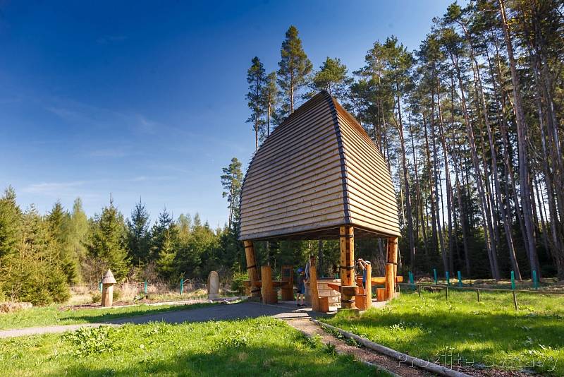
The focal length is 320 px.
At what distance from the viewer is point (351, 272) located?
31.5ft

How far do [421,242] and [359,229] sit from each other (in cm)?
2724

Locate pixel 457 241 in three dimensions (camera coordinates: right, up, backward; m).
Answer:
(17.54, -5.26, -32.09)

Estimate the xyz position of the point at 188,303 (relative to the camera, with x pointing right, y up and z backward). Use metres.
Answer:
(-4.70, -5.77, -16.14)

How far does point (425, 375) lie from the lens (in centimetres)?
460

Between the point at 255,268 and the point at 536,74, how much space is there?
62.6 ft

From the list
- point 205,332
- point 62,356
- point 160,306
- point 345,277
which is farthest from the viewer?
point 160,306

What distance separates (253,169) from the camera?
45.5 ft

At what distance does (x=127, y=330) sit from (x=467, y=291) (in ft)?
56.4

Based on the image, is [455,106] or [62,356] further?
[455,106]

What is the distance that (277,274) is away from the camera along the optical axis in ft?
85.5

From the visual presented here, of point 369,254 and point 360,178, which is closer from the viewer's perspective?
point 360,178

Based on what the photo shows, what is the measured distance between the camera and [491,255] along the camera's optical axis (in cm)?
2541

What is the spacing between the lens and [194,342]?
6547mm

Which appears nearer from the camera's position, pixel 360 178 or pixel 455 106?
pixel 360 178

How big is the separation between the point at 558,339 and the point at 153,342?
7983 mm

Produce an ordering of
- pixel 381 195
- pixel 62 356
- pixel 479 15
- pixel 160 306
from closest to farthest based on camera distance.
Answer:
pixel 62 356 → pixel 381 195 → pixel 160 306 → pixel 479 15

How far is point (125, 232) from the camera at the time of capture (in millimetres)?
37719

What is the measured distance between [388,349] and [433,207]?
97.2ft

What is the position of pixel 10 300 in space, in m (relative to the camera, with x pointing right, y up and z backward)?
(-14.23, -5.85, -16.78)

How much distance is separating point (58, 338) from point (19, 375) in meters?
3.01

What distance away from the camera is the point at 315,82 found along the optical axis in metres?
28.2

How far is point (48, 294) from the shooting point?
18359 millimetres
